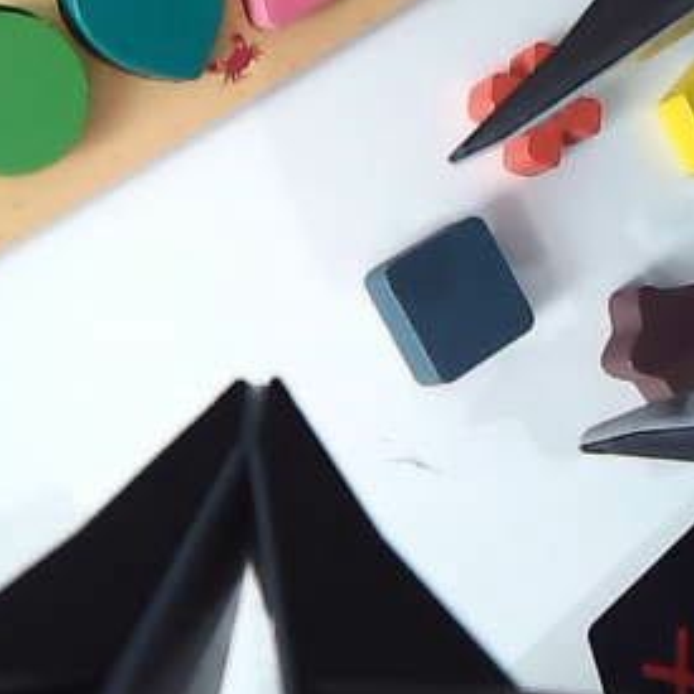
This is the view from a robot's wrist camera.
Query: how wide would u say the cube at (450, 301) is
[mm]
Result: The cube at (450, 301): about 35 millimeters.
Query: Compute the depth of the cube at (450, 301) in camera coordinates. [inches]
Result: About 10.9 inches from the camera.
